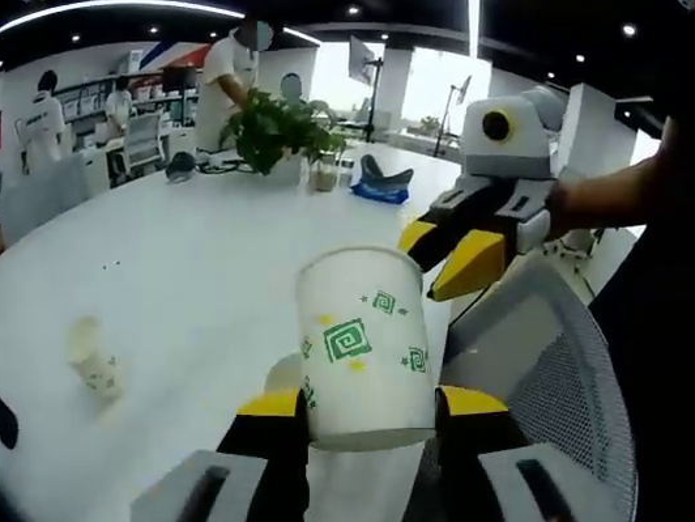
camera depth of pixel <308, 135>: 0.751 meters.
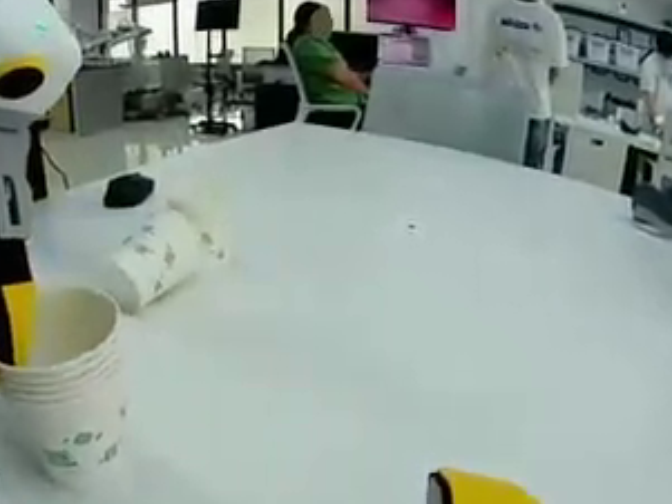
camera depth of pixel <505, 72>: 2.177 meters.
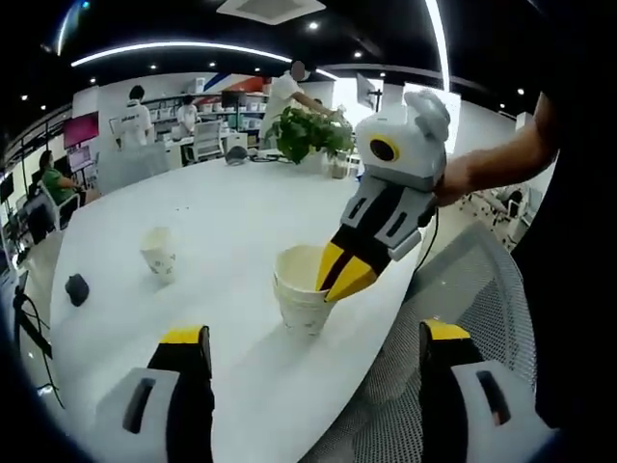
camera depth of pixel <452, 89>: 3.314 meters.
